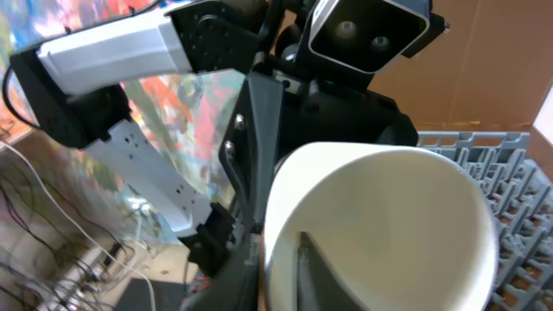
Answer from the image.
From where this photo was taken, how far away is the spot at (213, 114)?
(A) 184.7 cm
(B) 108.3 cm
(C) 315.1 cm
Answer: (B) 108.3 cm
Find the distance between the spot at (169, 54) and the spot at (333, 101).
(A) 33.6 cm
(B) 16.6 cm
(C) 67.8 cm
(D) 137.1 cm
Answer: (B) 16.6 cm
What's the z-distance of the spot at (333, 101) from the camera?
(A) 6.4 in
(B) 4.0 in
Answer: (A) 6.4 in
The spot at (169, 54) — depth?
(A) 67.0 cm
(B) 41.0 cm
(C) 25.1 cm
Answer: (C) 25.1 cm
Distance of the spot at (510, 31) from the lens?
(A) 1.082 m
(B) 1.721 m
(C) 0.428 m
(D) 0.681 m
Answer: (D) 0.681 m
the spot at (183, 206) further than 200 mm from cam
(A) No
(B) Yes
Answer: (B) Yes
